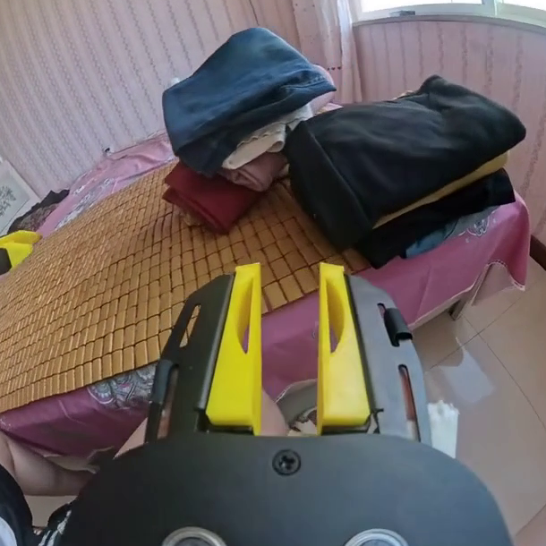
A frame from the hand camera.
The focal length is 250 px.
camera-to-point at column 301, row 92 distance (cm) = 40
distance from the point at column 301, row 92 to the point at column 95, row 274 (cm) = 62
the point at column 296, row 59 depth value (cm) = 43
spatial distance the point at column 240, row 168 to the point at column 156, row 123 (cm) = 183
depth reading for the point at column 95, row 274 (cm) = 55
the point at column 132, row 287 depth estimate (cm) = 46
depth to the point at column 114, row 343 (cm) = 38
sensor-to-point at column 240, row 168 distance (cm) = 48
